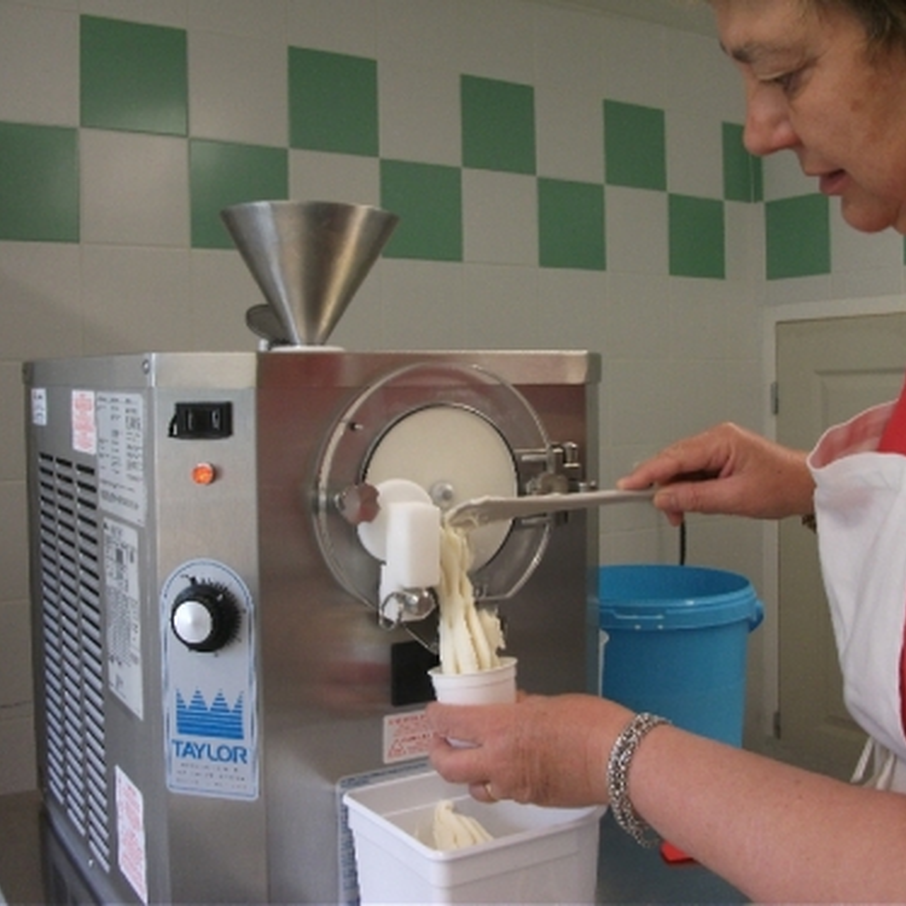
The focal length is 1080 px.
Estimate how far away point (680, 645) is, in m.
1.234
